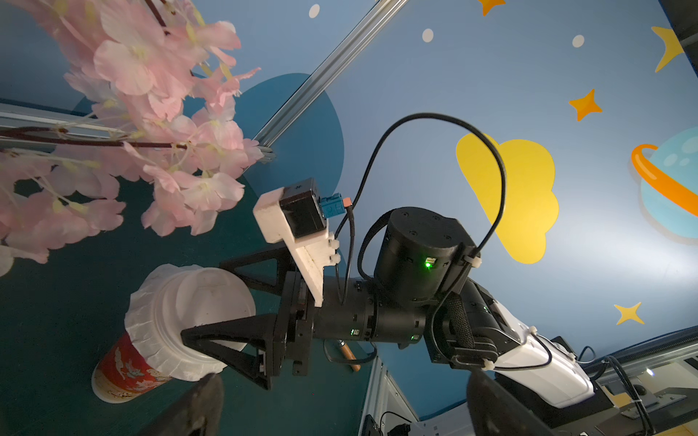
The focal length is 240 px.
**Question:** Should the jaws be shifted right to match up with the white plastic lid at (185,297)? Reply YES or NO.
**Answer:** NO

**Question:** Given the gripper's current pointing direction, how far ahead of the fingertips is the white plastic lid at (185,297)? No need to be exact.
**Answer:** Around 0.11 metres to go.

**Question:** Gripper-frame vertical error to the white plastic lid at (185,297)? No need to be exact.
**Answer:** Move 0.06 metres down.

